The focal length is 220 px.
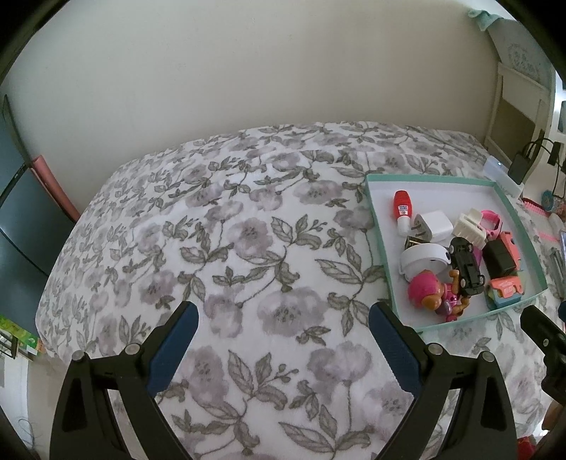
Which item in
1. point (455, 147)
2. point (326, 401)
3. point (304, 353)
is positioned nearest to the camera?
point (326, 401)

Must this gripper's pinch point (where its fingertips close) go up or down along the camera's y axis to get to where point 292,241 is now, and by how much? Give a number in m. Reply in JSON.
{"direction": "up", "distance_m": 0.037}

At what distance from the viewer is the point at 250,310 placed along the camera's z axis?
9.58 inches

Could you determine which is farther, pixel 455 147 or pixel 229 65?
pixel 229 65

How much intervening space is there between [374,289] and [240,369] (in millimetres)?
176

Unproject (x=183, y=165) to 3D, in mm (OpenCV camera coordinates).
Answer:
(-252, -198, 492)

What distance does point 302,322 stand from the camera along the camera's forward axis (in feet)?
0.74

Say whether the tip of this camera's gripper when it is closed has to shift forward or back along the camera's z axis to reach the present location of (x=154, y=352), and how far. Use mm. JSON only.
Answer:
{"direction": "back", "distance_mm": 66}

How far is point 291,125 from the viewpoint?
1.649ft

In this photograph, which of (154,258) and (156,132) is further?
(156,132)

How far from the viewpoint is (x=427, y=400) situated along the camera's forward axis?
4.2cm

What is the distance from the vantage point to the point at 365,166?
360mm

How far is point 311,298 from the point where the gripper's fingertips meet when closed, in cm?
11.8

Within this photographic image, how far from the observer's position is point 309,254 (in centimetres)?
27.6

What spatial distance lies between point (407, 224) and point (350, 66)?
0.44 m

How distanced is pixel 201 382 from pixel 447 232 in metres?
0.35

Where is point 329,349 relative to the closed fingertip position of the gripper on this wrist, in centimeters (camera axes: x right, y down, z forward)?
(4.9, 7.5, 7.2)

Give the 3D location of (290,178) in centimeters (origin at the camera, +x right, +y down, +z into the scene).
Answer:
(1.5, -11.3, 37.0)

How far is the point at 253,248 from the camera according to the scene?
0.30 metres

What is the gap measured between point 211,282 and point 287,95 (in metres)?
0.50

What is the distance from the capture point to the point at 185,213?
367mm

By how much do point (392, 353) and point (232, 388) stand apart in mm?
183

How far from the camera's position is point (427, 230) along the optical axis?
23.3 cm

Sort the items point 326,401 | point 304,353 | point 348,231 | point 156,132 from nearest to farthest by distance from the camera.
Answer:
point 326,401
point 304,353
point 348,231
point 156,132

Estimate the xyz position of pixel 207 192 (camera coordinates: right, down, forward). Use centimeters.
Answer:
(-13.7, -9.4, 37.7)

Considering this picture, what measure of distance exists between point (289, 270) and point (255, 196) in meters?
0.15
